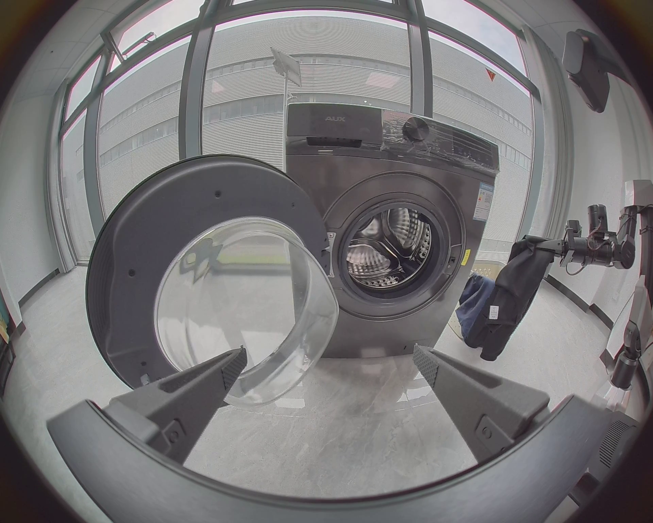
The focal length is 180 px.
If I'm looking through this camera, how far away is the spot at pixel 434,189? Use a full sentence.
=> The spot at pixel 434,189 has a depth from the camera of 391 mm.
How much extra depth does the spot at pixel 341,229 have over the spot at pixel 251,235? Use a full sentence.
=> Relative to the camera, the spot at pixel 341,229 is deeper than the spot at pixel 251,235 by 218 mm.
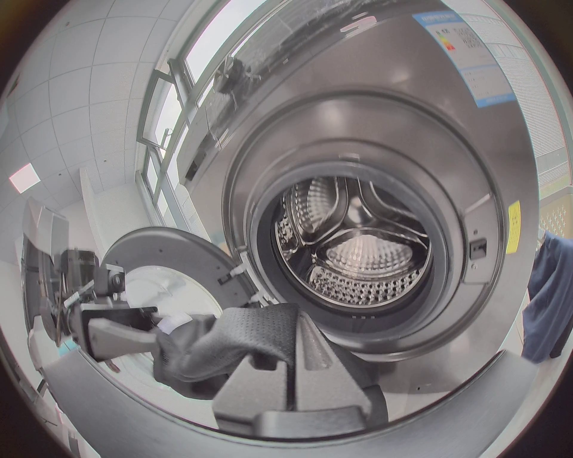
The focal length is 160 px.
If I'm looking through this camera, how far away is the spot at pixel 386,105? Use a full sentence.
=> The spot at pixel 386,105 has a depth from the camera of 104 mm.
